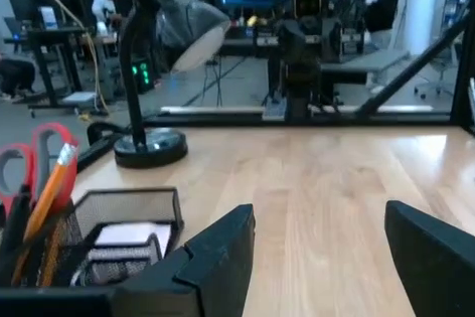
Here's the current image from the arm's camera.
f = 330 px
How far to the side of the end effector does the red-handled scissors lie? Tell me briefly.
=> About 21.9 centimetres left.
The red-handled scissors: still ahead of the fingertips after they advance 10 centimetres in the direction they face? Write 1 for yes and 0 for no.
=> 1
